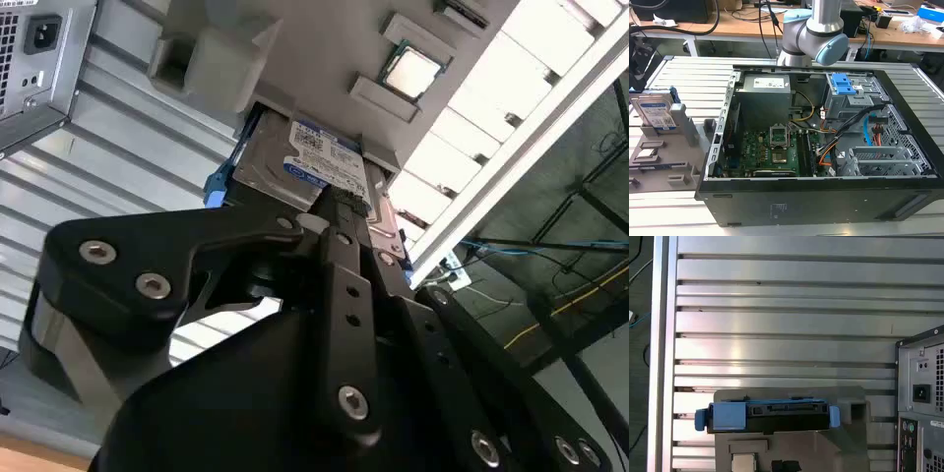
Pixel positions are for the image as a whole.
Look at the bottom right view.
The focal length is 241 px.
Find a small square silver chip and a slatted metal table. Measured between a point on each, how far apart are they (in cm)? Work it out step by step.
Small square silver chip: at (744, 465), depth ~ 33.1 cm
Slatted metal table: at (781, 311), depth ~ 36.0 cm
Difference across the image ~ 22.9 cm
Depth difference = 36.0 - 33.1 = 2.9 cm
Straight-line distance = sqrt(difference across the image**2 + depth difference**2) = sqrt(22.9**2 + 2.9**2) = 23.1 cm
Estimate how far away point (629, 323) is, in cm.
118.9
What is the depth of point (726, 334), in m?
0.358
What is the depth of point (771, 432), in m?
0.196
